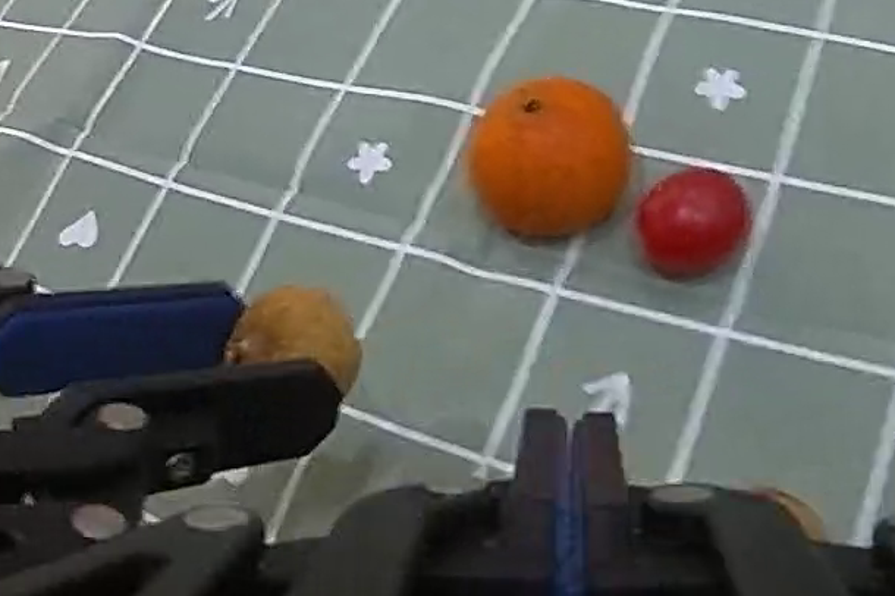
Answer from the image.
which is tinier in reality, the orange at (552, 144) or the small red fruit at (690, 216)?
the small red fruit
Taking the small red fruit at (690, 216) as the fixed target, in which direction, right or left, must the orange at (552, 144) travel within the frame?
right
